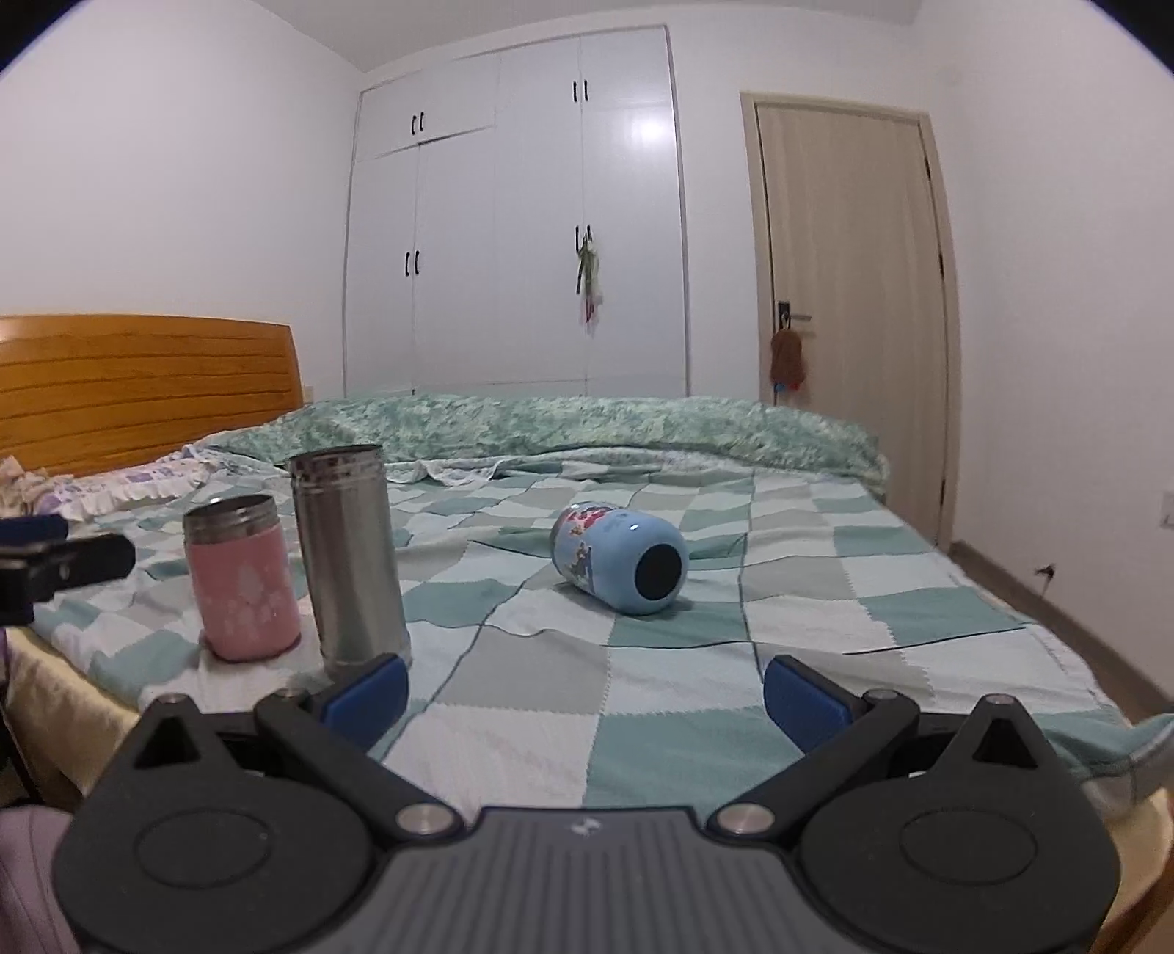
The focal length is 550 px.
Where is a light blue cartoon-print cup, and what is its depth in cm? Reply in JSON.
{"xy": [622, 559], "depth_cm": 41.6}
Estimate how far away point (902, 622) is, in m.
0.343
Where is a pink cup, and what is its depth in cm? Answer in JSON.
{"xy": [243, 580], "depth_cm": 32.3}
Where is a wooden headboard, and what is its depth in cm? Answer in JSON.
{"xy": [138, 381], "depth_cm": 130.3}
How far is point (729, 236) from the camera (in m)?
2.038
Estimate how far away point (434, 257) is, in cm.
234.0
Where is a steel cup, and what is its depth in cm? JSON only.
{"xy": [349, 559], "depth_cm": 30.8}
